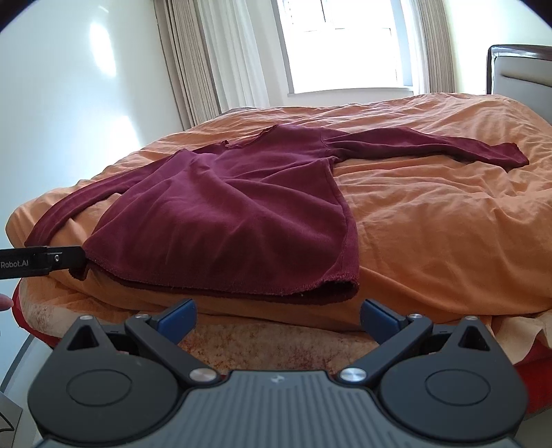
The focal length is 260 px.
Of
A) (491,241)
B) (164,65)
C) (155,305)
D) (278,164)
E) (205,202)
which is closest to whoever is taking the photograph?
(491,241)

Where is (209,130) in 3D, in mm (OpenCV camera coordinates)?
(-230, -373, 789)

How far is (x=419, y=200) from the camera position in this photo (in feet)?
0.829

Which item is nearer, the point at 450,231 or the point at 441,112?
the point at 450,231

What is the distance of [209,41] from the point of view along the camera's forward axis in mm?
2211

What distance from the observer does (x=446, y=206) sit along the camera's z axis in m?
0.233

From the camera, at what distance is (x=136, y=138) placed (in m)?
2.067

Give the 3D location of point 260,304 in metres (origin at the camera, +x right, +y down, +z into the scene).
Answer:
(-0.016, 0.060, 0.234)

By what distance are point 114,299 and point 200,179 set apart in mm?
233

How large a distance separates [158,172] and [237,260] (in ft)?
1.058

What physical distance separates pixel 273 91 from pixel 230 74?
54.2cm

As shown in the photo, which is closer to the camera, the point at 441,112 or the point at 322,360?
the point at 322,360

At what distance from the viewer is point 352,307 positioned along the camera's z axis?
21.8 cm

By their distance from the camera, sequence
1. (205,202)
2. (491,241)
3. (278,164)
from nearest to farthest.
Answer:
(491,241)
(205,202)
(278,164)

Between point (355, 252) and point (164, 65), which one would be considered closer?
point (355, 252)

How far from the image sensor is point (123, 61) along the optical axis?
5.554 ft

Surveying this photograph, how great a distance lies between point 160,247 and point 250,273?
10.9cm

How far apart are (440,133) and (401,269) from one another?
453 millimetres

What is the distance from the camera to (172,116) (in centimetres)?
259.6

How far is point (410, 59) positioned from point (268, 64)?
1.739m

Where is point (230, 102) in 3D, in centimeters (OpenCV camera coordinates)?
(-54.6, -161.0, 264.0)

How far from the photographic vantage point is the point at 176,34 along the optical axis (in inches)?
83.89

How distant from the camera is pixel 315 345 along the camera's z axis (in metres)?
0.218
